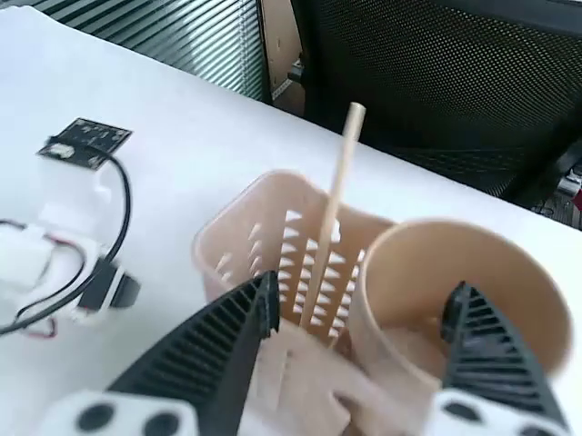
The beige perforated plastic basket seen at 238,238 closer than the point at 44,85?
yes

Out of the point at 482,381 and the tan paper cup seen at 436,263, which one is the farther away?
the tan paper cup seen at 436,263

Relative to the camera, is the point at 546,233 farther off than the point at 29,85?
no

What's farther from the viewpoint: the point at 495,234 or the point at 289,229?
the point at 289,229

